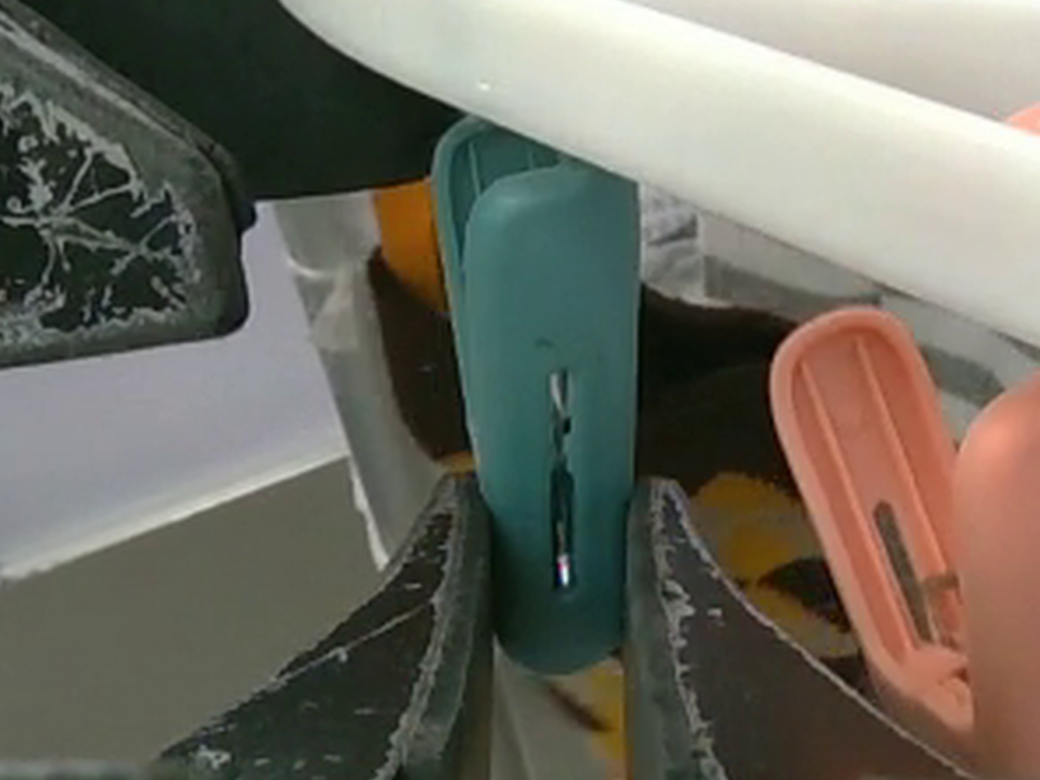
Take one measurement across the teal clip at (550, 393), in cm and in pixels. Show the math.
Actual size ≈ 1.5 cm
Opposite edges: (468, 401), (635, 386)
Size in pixels = √((635 - 468)² + (401 - 386)²) = 168 px
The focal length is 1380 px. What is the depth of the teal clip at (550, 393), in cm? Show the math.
Depth = focal length · actual size / size in pixels = 1380 · 1.5 / 168 = 12.3 cm
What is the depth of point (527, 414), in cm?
12.5
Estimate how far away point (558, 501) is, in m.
0.132
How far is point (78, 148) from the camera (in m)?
0.096
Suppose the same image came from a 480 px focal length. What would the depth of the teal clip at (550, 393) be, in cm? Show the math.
Depth = focal length · actual size / size in pixels = 480 · 1.5 / 168 = 4.3 cm
